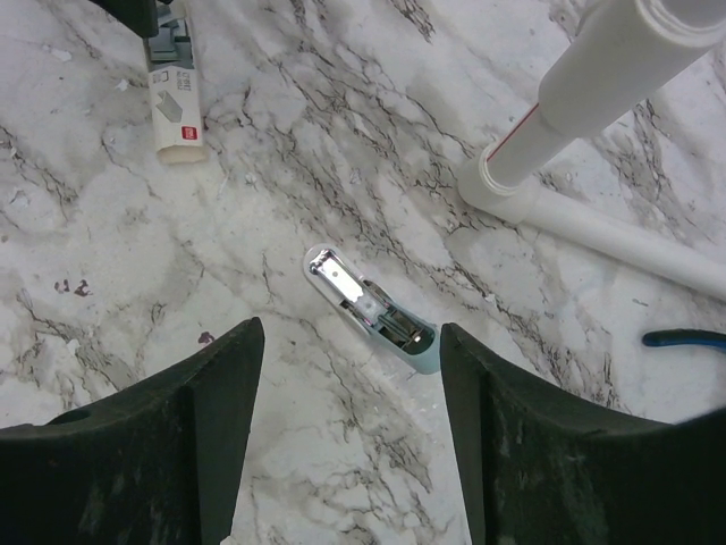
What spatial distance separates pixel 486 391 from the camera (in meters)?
0.09

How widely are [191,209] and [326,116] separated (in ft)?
0.36

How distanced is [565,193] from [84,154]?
1.066 feet

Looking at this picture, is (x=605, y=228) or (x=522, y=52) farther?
(x=522, y=52)

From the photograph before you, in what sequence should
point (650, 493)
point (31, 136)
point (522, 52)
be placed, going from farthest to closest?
point (522, 52), point (31, 136), point (650, 493)

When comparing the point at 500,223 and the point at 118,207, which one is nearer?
the point at 118,207

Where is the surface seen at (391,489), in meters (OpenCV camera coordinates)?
(0.016, 0.135, 0.279)

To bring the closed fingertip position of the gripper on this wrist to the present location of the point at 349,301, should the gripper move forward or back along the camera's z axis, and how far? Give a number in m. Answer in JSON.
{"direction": "forward", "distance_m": 0.127}

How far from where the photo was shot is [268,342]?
27.9 cm

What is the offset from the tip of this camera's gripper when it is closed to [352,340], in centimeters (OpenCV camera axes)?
(-0.3, 2.2, 13.8)

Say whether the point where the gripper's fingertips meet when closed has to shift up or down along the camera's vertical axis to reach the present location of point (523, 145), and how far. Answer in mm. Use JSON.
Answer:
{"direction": "up", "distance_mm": 83}

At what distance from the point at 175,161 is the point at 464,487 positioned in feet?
0.85

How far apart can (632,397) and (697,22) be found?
26.1 centimetres

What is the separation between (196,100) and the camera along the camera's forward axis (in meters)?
0.27

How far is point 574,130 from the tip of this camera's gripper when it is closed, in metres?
0.12

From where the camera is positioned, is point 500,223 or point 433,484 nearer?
point 433,484

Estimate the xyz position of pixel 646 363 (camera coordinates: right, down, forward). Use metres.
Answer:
(0.200, 0.063, 0.314)

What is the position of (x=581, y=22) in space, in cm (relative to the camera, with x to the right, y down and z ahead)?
(8.0, -9.4, 16.3)

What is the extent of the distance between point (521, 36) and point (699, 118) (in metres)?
0.16

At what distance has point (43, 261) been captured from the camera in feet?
0.87

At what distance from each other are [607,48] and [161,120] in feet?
0.77

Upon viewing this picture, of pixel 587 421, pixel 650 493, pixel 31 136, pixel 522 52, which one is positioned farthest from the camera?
pixel 522 52

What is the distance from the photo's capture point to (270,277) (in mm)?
284

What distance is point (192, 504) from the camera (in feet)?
0.30

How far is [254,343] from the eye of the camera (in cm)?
14.3

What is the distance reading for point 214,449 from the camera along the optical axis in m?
0.10

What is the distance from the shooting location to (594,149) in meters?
0.33
